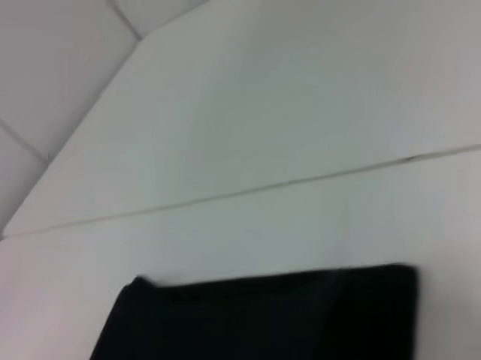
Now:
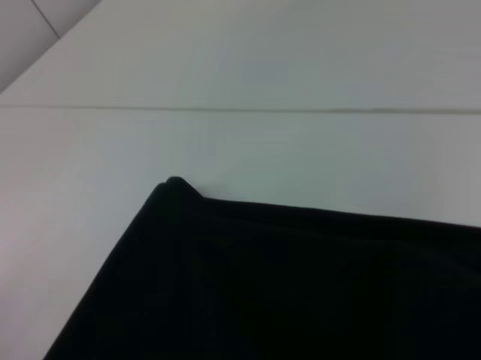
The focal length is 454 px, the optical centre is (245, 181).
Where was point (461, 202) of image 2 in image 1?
[348, 246]
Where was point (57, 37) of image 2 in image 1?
[45, 162]
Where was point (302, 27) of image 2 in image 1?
[234, 120]
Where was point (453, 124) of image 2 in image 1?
[341, 182]
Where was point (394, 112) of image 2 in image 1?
[302, 181]
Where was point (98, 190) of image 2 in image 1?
[92, 295]
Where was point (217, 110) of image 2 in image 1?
[176, 205]
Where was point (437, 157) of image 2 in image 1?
[331, 213]
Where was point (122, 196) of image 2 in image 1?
[110, 297]
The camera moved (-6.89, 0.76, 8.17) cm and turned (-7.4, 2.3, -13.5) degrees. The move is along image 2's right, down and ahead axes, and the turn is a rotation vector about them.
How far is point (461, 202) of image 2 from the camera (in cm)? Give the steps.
Same point in image 1: (348, 246)
Lens distortion: small
With the camera's turn undone = (348, 246) rotated by (7.4, -2.3, 13.5) degrees = (317, 207)
Disparity in x = 317 - 461 = -144 px
Pixels from centre = 317 - 245 = 72 px
Depth = (focal length * move right - pixels from centre * move ahead) / disparity = (454 * (-6.89) - 72 * 8.17) / (-144) = (-3128.06 - 588.24) / (-144) = -3716.3 / (-144) = 25.8 cm
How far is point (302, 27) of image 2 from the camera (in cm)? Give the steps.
Same point in image 1: (234, 120)
Lens distortion: small
With the camera's turn undone = (234, 120) rotated by (7.4, -2.3, 13.5) degrees = (237, 56)
Disparity in x = 237 - 302 = -65 px
Pixels from centre = 237 - 245 = -8 px
Depth = (focal length * move right - pixels from centre * move ahead) / disparity = (454 * (-6.89) - (-8) * 8.17) / (-65) = (-3128.06 - (-65.36)) / (-65) = -3062.7 / (-65) = 47.1 cm
